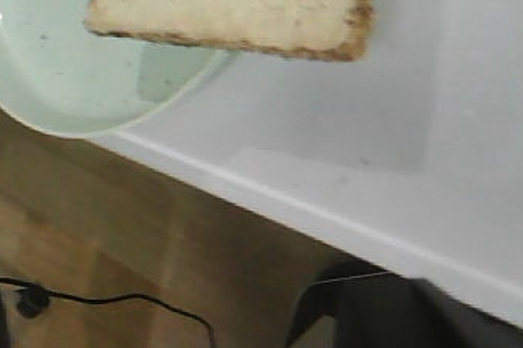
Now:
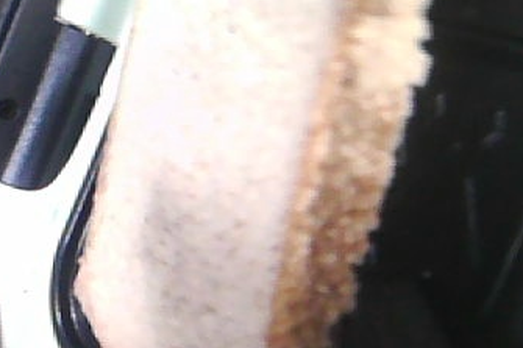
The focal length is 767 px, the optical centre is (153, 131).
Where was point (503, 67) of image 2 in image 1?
out of view
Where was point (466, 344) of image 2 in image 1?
on the gripper
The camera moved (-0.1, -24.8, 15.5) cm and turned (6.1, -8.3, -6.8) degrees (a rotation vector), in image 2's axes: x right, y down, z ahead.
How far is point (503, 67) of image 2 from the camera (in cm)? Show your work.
In image 1: out of view, so can't triangulate
Depth ≈ 14.7 cm
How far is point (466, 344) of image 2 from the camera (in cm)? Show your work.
In image 1: it moves with the camera, so can't triangulate
Depth ≈ 9.4 cm
